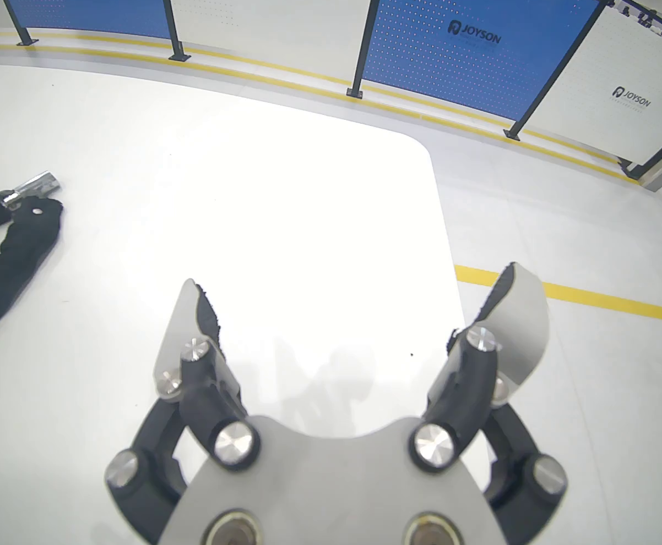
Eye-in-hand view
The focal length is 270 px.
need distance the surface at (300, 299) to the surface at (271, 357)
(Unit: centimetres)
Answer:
~5.2 cm.
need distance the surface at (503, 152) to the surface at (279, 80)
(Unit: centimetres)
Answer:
~178.9 cm.
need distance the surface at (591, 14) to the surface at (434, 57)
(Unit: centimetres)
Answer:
~95.6 cm.
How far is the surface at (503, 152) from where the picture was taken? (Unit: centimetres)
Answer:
~190.7 cm.
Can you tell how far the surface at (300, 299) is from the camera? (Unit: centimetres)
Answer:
~22.7 cm.
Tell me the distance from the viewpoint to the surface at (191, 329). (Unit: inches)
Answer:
~3.6 in.
